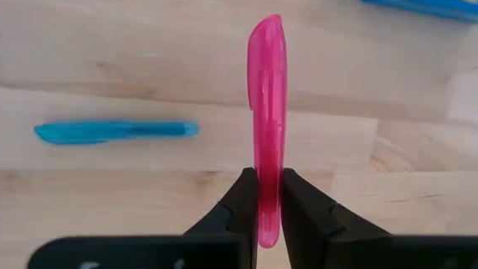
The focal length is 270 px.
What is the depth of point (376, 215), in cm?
25.0
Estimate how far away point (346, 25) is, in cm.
19.7
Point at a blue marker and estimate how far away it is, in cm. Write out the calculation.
Pixel: (113, 131)
Opposite edges: (115, 119), (116, 140)
Span in the image = √((116 − 115)² + (140 − 119)²) = 21 px
Real span ≈ 1.3 cm
Depth = focal length × real span ÷ span in the image = 270 × 1.3 ÷ 21 = 16.7 cm
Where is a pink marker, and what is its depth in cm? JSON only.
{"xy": [267, 109], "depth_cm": 9.7}
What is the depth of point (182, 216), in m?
0.19
